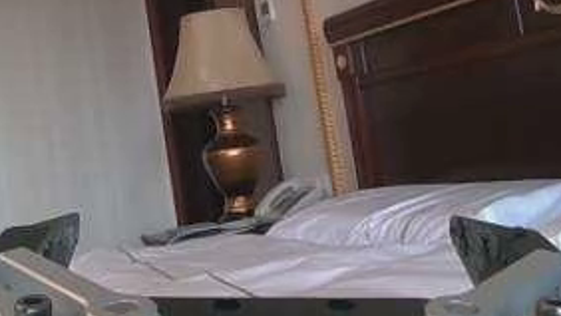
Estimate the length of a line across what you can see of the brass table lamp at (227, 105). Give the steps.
Physical size ≈ 57.2 cm
Opposite edges: (183, 21), (259, 165)
Size in the image = √((259 - 183)² + (165 - 21)²) = 163 px
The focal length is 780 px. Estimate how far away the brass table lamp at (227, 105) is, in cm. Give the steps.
Distance from the camera = focal length × physical size / size in the image = 780 × 57.2 / 163 = 273.7 cm
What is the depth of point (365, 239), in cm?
164.3
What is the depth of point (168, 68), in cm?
398.6
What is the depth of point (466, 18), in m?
1.867
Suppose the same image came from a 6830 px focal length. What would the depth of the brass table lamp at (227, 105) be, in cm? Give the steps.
Distance from the camera = focal length × physical size / size in the image = 6830 × 57.2 / 163 = 2396.8 cm
